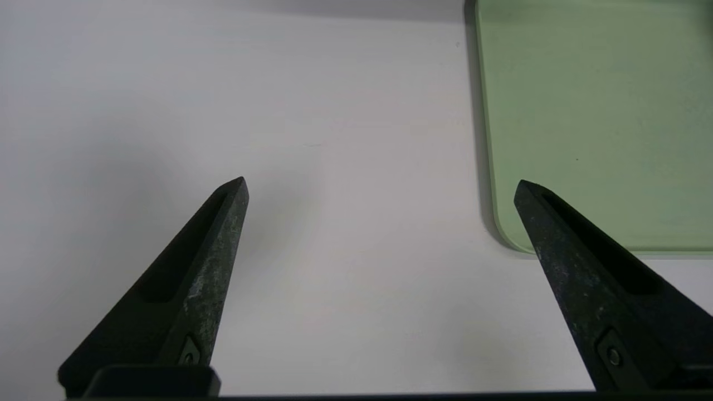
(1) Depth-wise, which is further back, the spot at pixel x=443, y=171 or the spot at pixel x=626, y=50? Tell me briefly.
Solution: The spot at pixel x=626, y=50 is more distant.
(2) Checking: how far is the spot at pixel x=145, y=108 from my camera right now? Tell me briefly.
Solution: Its depth is about 0.304 m.
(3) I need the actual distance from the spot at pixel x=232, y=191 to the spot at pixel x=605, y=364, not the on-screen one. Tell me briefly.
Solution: Somewhere around 0.107 m.
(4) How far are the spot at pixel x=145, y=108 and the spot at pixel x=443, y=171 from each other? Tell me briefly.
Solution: About 0.261 m apart.
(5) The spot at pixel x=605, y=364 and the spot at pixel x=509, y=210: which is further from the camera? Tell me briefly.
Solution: Probably the spot at pixel x=509, y=210.
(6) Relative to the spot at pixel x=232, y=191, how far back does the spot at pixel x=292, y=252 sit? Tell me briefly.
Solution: Looks like 0.175 m.
